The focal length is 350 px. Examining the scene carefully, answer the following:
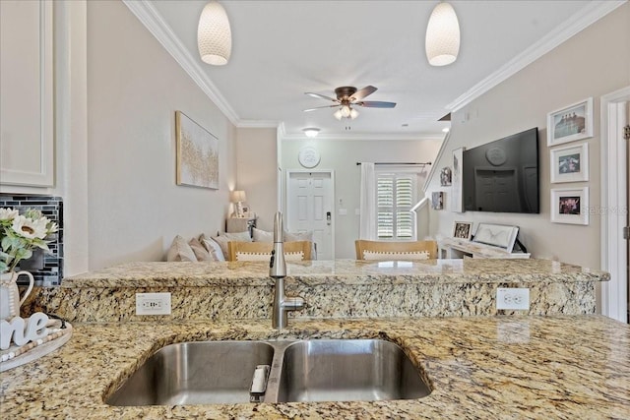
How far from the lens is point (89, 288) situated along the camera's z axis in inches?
46.3

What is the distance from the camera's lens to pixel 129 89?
2238 millimetres

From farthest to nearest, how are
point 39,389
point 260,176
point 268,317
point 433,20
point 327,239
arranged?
point 327,239
point 260,176
point 433,20
point 268,317
point 39,389

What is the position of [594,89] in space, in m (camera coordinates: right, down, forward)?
(2.07, -0.90, 2.57)

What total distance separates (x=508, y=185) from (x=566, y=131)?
0.91 meters

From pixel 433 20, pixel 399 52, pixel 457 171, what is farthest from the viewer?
pixel 457 171

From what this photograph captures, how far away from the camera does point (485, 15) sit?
2.60m

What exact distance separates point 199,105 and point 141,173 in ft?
5.38

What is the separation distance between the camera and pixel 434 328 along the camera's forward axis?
1.09 metres

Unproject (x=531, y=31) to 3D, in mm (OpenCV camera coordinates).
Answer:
(1797, -1482, 2883)

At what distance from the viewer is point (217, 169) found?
442 centimetres

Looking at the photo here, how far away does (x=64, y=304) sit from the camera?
46.3 inches

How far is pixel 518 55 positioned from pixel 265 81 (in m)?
2.58

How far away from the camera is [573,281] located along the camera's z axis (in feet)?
3.94

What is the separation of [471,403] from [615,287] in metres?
2.51

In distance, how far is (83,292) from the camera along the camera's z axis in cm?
118

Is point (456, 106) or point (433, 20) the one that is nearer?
point (433, 20)

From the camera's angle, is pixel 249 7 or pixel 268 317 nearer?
pixel 268 317

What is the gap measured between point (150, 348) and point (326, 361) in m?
0.52

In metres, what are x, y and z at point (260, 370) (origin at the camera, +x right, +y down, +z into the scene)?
(-0.15, 0.44, 0.95)

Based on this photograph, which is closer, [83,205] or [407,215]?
[83,205]

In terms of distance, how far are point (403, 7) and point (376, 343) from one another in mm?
2376

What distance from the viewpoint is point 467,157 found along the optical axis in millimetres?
4449
